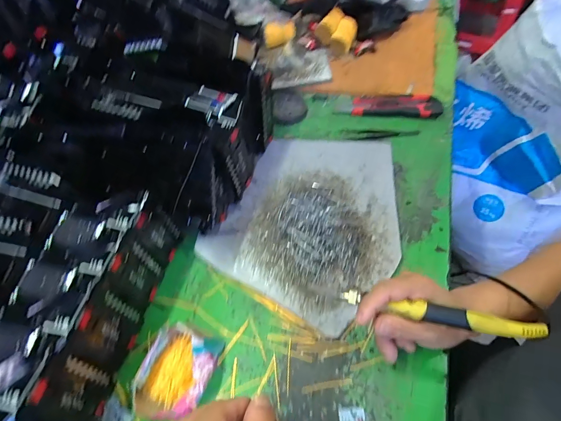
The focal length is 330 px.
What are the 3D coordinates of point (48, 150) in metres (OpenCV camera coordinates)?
(-0.302, -0.078, 0.441)

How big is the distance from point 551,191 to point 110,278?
2.820 feet

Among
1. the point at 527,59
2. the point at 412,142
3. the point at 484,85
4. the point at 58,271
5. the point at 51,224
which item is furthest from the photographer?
the point at 484,85

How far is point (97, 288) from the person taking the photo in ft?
0.98

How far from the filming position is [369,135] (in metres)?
0.51

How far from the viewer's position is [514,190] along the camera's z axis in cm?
88.4

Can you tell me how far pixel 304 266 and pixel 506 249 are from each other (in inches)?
33.12

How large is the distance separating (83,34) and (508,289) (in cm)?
68.4

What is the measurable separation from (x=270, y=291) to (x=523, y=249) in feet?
2.94

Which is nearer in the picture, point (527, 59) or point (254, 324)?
point (254, 324)

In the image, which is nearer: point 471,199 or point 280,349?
point 280,349

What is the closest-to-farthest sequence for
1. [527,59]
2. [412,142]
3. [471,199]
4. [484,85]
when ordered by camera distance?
1. [412,142]
2. [527,59]
3. [484,85]
4. [471,199]

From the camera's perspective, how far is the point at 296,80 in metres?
0.56

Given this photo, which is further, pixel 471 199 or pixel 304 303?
pixel 471 199

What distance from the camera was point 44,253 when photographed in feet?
1.03

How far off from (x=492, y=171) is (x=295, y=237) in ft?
2.49

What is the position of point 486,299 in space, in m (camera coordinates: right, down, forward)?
(0.201, 0.087, 0.313)

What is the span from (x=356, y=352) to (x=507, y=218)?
807 mm

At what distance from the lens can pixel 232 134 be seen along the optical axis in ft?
1.19

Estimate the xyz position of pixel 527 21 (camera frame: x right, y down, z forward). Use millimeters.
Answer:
(479, -366, 621)

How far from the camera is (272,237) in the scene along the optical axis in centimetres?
41.7

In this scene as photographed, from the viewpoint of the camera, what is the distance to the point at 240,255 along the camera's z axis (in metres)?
0.41

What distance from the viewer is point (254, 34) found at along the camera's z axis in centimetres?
56.2
